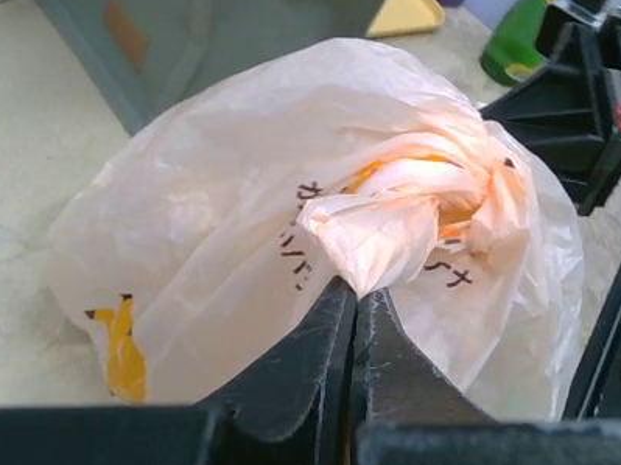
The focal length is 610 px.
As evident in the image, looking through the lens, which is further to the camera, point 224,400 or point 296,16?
point 296,16

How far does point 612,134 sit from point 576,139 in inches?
0.68

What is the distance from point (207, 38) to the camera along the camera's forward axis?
37.8cm

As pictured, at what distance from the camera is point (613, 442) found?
3.2 centimetres

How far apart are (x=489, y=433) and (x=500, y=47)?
0.68 meters

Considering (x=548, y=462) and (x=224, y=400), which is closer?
(x=548, y=462)

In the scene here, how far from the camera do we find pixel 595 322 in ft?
1.67

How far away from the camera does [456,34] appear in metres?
0.70

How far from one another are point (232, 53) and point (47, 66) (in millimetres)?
128

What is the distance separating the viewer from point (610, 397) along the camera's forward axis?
0.46 m

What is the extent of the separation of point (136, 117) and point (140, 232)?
0.741ft

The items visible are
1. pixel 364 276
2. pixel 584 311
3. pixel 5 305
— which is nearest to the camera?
pixel 364 276

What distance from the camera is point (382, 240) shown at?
13.8cm

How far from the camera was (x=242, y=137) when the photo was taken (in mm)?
213

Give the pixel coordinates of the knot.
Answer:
(408,201)

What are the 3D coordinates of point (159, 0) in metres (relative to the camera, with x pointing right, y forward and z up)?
(-0.095, 0.388, 0.147)

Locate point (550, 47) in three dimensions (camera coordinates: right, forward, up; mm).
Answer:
(166, 395, 128)

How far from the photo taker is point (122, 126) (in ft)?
1.43
